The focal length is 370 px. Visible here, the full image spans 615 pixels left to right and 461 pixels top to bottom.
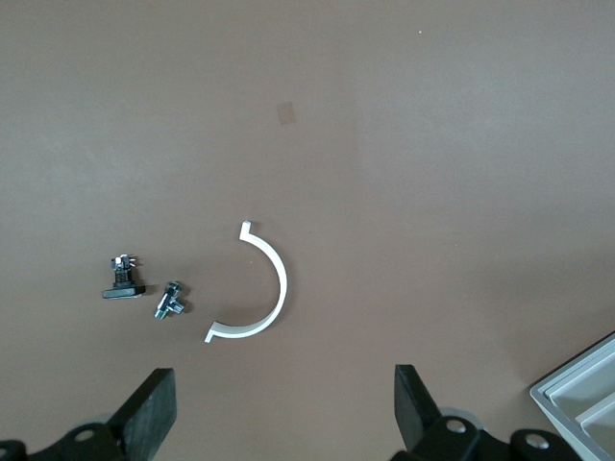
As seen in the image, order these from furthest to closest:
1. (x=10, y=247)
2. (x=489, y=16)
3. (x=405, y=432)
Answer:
(x=10, y=247) > (x=489, y=16) > (x=405, y=432)

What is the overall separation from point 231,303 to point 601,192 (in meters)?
0.565

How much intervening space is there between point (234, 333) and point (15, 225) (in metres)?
0.370

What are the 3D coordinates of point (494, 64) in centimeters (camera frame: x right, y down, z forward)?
(25.4, -23.5, 51.0)

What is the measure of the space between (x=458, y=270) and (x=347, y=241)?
17.2 centimetres

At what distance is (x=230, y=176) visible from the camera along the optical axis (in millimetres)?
540

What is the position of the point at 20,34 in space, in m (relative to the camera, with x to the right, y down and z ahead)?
(-0.405, -0.281, 0.519)

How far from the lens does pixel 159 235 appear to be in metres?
0.555

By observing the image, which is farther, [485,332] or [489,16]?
[485,332]

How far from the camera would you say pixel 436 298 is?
1.836 ft

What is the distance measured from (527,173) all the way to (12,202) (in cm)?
75.8

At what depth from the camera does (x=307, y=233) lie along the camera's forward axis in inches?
21.65

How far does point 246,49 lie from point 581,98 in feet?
1.546

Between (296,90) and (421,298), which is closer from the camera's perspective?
(296,90)

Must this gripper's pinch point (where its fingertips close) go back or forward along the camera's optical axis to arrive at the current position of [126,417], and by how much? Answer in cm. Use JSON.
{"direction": "back", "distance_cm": 5.0}

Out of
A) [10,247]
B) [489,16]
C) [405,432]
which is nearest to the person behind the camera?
[405,432]

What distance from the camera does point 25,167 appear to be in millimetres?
545

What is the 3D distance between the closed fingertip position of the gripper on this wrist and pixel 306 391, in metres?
0.461

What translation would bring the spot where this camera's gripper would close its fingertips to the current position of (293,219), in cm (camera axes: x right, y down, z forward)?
(-1.4, -8.5, 38.3)

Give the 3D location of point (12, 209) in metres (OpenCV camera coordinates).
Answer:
(-0.449, -0.037, 0.555)

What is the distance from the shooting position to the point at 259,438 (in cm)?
60.0

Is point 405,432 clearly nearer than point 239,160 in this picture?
Yes

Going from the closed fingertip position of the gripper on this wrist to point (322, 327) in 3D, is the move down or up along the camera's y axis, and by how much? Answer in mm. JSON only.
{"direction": "down", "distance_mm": 79}

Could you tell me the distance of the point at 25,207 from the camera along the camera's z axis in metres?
0.554

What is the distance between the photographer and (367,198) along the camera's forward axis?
0.540m

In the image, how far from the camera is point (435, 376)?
578 millimetres

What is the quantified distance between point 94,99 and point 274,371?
19.02 inches
